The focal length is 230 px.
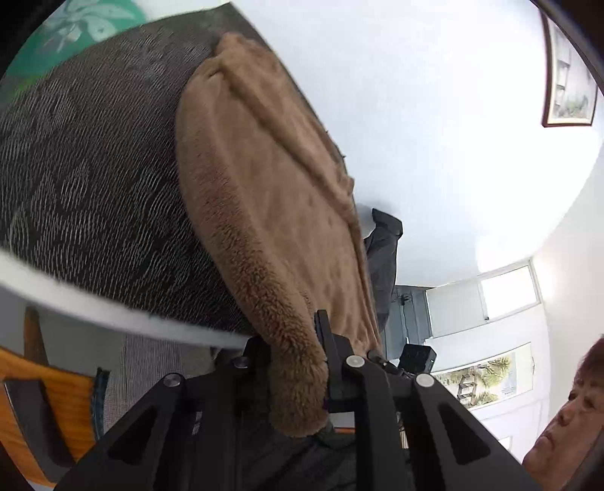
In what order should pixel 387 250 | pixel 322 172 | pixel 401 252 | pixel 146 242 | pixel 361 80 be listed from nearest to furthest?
pixel 146 242, pixel 322 172, pixel 361 80, pixel 387 250, pixel 401 252

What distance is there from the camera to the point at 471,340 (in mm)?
2215

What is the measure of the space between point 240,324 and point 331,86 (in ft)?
2.542

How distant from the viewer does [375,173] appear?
1009mm

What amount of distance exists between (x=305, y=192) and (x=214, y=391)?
325mm

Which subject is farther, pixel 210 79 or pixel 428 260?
pixel 428 260

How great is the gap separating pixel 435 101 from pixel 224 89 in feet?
2.746

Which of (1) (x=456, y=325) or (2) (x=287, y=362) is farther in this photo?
(1) (x=456, y=325)

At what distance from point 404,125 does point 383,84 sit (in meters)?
0.215

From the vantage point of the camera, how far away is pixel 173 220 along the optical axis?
16.1 cm

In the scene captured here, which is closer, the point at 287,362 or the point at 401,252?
the point at 287,362

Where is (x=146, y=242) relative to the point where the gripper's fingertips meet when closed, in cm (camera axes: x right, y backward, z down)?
(-10.8, -0.7, -4.3)

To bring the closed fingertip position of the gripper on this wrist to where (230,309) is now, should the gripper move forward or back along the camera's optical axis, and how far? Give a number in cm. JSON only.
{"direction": "forward", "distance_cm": 6.2}

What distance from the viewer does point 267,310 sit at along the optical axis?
0.093m

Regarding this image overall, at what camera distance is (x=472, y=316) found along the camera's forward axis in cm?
233.3

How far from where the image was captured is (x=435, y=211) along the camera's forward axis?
126.3 centimetres

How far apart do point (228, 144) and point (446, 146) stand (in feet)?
3.409

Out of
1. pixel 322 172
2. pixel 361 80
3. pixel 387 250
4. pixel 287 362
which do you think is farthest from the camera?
pixel 387 250

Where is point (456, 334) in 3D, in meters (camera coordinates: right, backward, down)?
(2.060, -2.381, 1.061)

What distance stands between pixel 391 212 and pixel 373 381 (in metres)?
1.352

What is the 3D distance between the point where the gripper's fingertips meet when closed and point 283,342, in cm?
4.4

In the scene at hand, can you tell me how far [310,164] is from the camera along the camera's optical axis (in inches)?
14.80

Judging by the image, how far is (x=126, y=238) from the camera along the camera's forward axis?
12.3 centimetres

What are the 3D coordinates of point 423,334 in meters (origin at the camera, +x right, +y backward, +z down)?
(1.651, -2.621, 1.065)

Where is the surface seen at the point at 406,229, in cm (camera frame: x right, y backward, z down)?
(72.8, -145.1, -16.5)

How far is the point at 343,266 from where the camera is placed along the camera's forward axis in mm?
415

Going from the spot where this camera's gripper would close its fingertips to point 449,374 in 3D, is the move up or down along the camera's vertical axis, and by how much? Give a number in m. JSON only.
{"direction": "down", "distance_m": 1.532}
